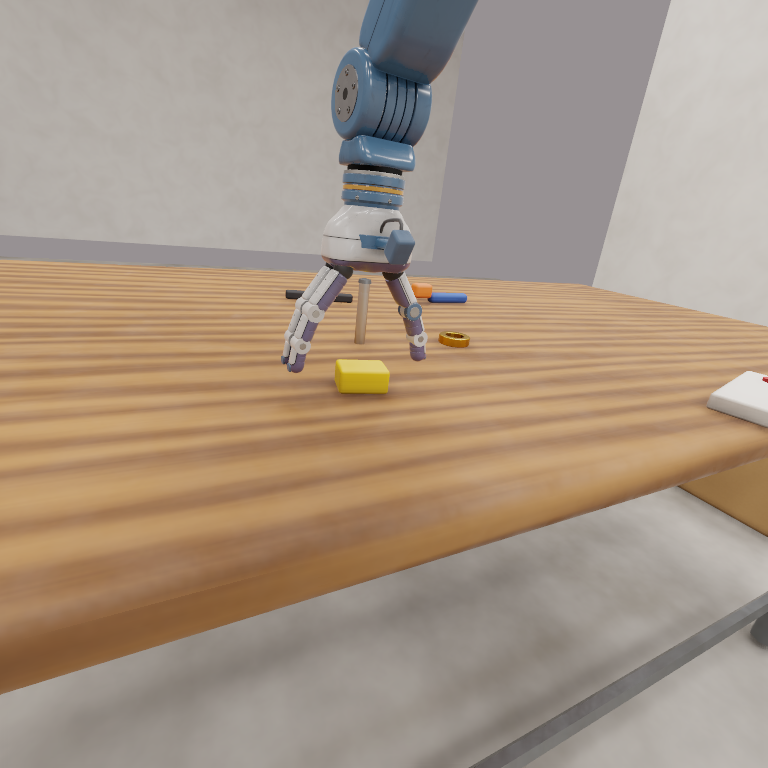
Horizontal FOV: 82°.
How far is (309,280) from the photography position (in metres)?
1.157

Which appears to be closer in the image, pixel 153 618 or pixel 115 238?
pixel 153 618

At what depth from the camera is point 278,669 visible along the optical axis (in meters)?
1.049

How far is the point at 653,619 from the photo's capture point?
1309 mm

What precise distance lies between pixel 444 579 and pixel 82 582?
1.300 m

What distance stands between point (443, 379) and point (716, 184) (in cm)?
620.8

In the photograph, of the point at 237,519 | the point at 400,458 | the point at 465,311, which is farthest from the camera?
the point at 465,311

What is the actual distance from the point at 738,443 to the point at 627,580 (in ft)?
3.927

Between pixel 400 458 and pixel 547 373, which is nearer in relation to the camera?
pixel 400 458

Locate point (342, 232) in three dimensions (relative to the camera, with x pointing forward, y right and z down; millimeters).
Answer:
(407, -38, -140)

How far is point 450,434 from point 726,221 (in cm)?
618.5

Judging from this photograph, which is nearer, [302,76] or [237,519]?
[237,519]

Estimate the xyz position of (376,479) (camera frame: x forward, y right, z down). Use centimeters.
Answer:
(33.0, -0.6, 7.2)

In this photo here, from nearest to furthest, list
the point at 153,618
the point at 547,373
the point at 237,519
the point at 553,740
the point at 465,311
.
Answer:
the point at 153,618
the point at 237,519
the point at 547,373
the point at 553,740
the point at 465,311

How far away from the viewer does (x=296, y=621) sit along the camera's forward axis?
3.851 ft

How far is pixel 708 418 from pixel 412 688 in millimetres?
911

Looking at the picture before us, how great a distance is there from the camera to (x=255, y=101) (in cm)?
832.3

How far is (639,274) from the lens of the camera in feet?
19.212

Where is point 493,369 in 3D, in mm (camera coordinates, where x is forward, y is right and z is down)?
(613, 153, -20)

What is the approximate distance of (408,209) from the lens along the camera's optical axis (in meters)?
10.519

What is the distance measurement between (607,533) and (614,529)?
1.96 inches

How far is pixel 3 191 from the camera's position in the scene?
7215 mm

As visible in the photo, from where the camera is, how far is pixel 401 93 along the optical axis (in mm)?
369
